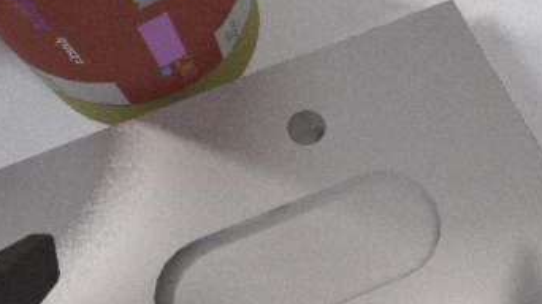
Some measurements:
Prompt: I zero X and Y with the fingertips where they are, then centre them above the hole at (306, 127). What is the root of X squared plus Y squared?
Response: 4.2 cm.

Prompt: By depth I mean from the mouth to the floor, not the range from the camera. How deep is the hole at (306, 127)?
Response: 1.2 cm.

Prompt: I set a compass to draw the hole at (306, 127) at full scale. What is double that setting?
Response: 1.0 cm.

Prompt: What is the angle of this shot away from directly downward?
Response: 23°.

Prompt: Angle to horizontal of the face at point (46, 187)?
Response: 0°.

